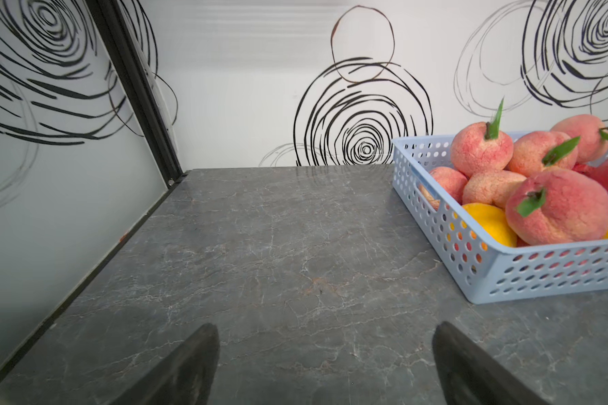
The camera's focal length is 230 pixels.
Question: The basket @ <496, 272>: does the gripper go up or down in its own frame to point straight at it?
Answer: down

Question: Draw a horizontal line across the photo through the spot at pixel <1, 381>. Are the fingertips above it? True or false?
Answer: true

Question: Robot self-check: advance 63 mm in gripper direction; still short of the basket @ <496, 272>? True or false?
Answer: true

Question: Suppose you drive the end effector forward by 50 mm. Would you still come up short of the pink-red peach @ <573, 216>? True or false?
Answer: true

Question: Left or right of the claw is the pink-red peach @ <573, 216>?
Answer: right

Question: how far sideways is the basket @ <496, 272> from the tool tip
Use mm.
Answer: right by 152

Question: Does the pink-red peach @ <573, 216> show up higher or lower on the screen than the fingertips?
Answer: higher

